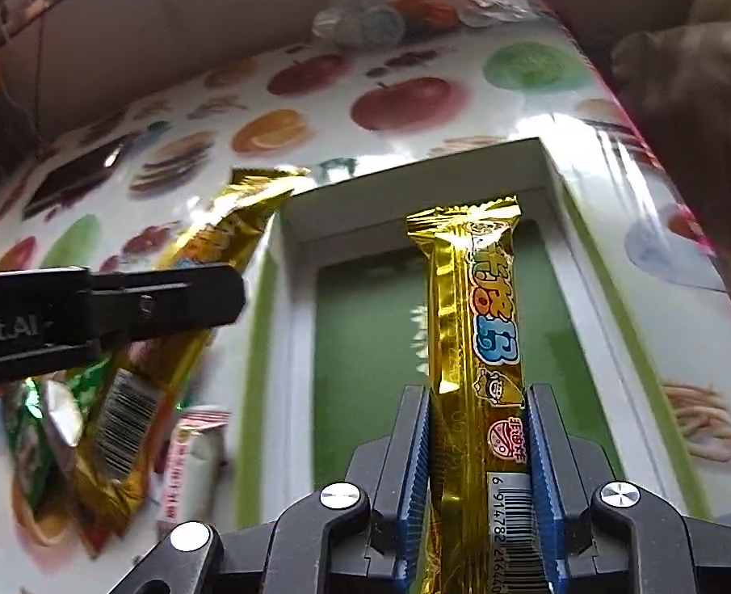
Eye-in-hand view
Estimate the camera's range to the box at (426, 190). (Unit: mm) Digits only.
259
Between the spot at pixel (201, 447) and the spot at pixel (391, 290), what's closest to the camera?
spot at pixel (201, 447)
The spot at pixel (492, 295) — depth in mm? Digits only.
128
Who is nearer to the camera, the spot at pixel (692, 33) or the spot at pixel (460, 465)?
spot at pixel (460, 465)
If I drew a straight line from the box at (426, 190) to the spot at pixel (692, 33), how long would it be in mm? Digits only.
440
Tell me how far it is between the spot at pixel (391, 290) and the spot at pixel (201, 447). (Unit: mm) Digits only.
118
